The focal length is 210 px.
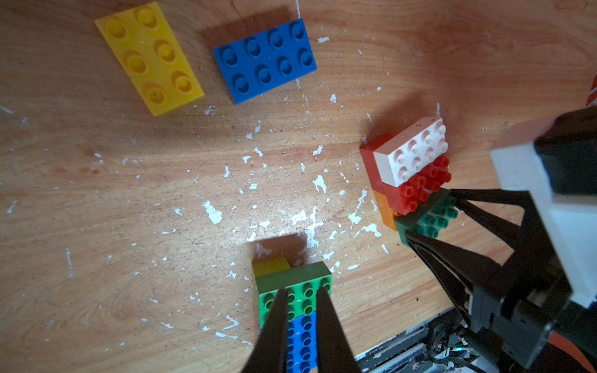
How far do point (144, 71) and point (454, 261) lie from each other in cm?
24.4

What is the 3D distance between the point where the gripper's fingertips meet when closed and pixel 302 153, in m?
0.116

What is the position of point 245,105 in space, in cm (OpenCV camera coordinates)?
(-4.2, -5.3, 15.8)

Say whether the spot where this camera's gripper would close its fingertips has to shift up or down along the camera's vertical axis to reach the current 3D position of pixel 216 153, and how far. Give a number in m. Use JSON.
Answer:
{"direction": "up", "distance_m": 0.070}

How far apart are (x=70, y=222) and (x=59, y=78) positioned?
3.24 inches

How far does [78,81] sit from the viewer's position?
12.1 centimetres

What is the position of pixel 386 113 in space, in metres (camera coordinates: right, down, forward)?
(0.084, -0.063, 0.209)

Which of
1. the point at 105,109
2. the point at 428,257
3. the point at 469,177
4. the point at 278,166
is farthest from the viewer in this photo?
the point at 469,177

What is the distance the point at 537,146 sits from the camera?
0.110 metres

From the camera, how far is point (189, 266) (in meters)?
0.171

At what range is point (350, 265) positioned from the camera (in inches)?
9.49

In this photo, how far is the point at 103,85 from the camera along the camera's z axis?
126 mm

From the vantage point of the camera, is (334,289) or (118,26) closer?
(118,26)

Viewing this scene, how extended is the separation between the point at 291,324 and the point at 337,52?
218 millimetres

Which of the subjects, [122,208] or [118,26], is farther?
[122,208]

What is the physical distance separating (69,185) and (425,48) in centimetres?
30.7

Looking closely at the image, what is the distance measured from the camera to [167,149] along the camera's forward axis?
0.146 metres

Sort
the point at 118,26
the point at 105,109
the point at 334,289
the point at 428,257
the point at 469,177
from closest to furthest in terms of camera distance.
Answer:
1. the point at 118,26
2. the point at 105,109
3. the point at 428,257
4. the point at 334,289
5. the point at 469,177

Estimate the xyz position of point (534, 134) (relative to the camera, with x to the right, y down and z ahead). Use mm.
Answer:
(129, -24, 116)

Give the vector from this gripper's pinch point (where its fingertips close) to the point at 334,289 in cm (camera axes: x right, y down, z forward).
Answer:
(3.7, 6.6, 14.5)

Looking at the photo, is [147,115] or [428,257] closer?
[147,115]

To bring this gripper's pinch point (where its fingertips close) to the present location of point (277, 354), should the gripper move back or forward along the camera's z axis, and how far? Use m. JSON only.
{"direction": "back", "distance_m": 0.033}

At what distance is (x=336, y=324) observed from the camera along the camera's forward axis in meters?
0.073

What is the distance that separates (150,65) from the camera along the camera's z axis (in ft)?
0.382

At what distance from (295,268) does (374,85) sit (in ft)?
0.568

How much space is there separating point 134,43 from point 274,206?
0.442 ft

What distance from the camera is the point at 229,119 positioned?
6.16 inches
